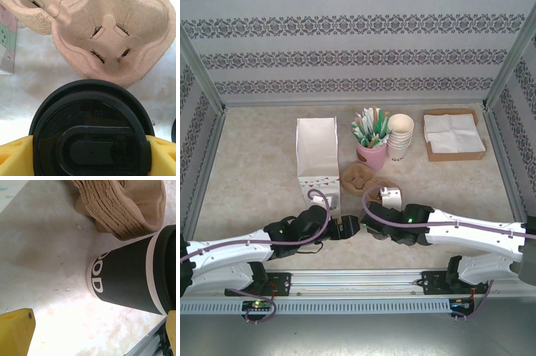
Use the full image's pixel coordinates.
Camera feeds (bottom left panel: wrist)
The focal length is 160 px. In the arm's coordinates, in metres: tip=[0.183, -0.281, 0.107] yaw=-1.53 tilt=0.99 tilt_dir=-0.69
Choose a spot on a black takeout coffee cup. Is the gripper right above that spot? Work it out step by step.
Black takeout coffee cup: at (131, 269)
Spot straight below the gripper: (32, 307)
Error right in the picture ≈ 0.056 m
Error up in the picture ≈ 0.036 m
Picture right, in the arm's axes = (cos(yaw), sin(yaw)) = (cos(-1.53), sin(-1.53)) = (0.041, -0.999)
Picture up, in the arm's axes = (-sin(yaw), cos(yaw)) = (0.999, 0.041)
Move = error right * picture right + error up * picture up = 0.056 * (0.041, -0.999) + 0.036 * (0.999, 0.041) = (0.038, -0.054) m
Goal = tip + move = (0.183, -0.281) + (0.038, -0.054) = (0.221, -0.335) m
Distance to move = sqrt(0.038^2 + (-0.054)^2) = 0.066 m
Lined up (within 0.02 m)? 0.066 >= 0.02, so no
